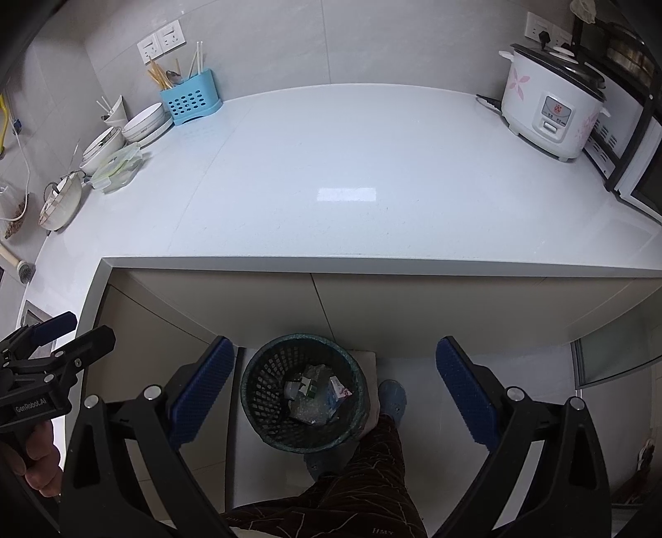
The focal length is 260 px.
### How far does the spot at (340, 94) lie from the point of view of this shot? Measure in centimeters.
Around 51.4 cm.

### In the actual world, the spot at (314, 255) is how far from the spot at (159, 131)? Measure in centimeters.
I'd say 66.0 cm.

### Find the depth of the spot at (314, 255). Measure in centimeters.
The camera is 28.7 cm from the spot at (314, 255).

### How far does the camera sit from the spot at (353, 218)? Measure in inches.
12.2 in, roughly.

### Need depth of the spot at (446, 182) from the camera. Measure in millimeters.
Depth: 331 mm.

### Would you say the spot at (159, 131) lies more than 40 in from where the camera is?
No

